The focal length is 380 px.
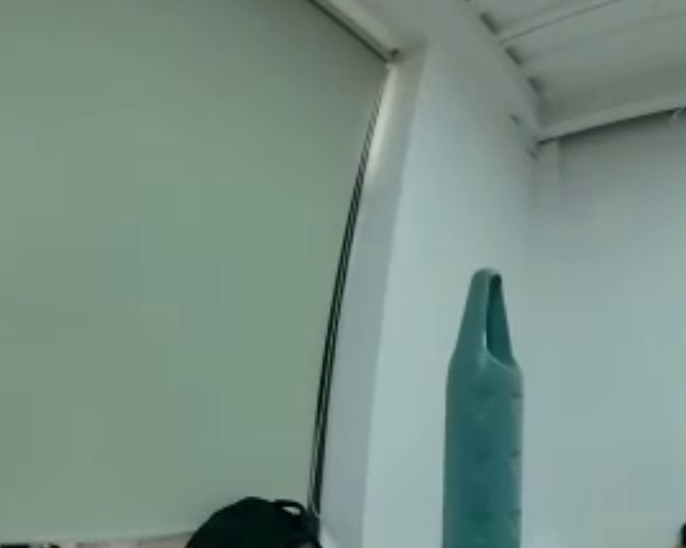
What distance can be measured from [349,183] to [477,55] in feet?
3.121

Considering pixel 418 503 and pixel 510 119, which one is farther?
pixel 510 119

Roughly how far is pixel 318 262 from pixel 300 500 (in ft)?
2.707

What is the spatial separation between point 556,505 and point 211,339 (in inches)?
64.73

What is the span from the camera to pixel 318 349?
136.4 centimetres

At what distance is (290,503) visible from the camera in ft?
3.346

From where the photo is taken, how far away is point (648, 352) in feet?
4.372

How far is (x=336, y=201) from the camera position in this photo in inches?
59.30

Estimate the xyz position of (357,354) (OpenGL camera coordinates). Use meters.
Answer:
(0.040, -0.263, -1.286)

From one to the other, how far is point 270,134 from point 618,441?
1861 millimetres

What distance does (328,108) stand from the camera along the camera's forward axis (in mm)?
1539

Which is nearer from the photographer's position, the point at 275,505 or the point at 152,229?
the point at 275,505

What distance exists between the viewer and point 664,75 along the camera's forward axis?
154.4cm

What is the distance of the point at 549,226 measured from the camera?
1951 millimetres

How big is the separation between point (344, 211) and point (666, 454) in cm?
167.7

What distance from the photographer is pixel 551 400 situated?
162.0 cm

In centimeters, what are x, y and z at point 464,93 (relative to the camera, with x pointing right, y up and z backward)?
(51.2, 86.1, -174.9)

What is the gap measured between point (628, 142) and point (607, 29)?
0.609 metres

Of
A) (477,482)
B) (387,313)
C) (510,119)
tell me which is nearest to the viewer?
(477,482)

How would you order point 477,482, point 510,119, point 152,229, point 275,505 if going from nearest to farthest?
point 477,482 < point 275,505 < point 152,229 < point 510,119

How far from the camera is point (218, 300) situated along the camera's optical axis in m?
1.187

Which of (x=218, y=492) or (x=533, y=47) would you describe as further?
(x=533, y=47)

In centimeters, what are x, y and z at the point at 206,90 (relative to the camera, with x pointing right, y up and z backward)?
(-43.7, 57.0, -124.9)
